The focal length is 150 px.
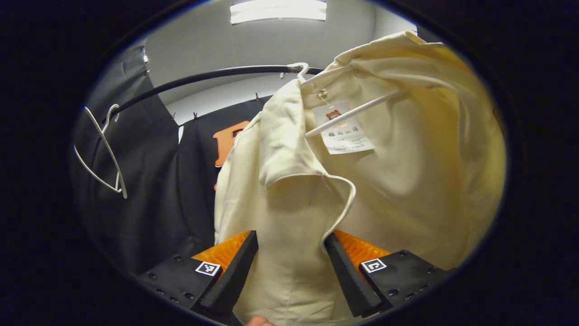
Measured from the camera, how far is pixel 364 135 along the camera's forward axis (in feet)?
0.527

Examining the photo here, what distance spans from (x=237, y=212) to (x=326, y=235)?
93 millimetres

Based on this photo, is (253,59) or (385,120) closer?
(385,120)

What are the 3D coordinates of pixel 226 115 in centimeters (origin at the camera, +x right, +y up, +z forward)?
(-51.6, 45.0, 103.8)

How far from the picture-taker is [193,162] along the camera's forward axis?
2.762 ft

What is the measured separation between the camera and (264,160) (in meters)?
0.149

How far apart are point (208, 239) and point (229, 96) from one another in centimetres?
178.6

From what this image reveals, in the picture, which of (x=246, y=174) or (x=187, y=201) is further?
(x=187, y=201)

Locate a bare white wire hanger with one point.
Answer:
(110, 148)

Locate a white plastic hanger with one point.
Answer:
(353, 111)

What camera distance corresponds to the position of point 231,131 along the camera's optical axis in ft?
3.024

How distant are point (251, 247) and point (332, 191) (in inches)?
3.87

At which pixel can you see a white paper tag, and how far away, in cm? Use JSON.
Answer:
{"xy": [344, 135], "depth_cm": 16.9}

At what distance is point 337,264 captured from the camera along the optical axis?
0.267 ft

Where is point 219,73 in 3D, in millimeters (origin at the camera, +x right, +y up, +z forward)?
(-137, 199, 202)

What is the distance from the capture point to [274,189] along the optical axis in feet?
0.472

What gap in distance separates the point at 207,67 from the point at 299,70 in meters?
1.898

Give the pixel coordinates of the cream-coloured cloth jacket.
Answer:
[406, 181]

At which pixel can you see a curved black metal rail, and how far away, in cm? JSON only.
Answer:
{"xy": [203, 77], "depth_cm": 19.5}

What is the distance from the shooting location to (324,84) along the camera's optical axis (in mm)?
199

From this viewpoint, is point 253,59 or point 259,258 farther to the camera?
point 253,59

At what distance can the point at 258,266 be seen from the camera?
4.28 inches
